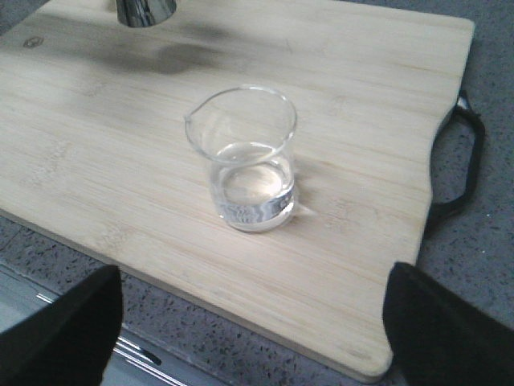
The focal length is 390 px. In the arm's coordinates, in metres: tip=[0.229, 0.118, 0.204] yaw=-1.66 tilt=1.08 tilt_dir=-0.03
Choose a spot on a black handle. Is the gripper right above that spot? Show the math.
Black handle: at (463, 160)
Going straight down, the gripper lands at: (286, 372)
Gap right in the image ≈ 0.117 m
Gap up in the image ≈ 0.115 m
Image right, in the arm's axes = (cos(yaw), sin(yaw)) = (cos(-1.66), sin(-1.66)) = (-0.089, -0.996)
Image up, in the arm's axes = (-sin(yaw), cos(yaw)) = (0.996, -0.089)
Move = gap right · image right + gap up · image up = 0.117 · (-0.089, -0.996) + 0.115 · (0.996, -0.089) = (0.104, -0.127) m
Goal = tip + move = (0.229, 0.118) + (0.104, -0.127) = (0.333, -0.009) m
Distance to move = √(0.104² + (-0.127)²) = 0.164 m
Lined up (within 0.02 m)? 0.164 ≥ 0.02, so no
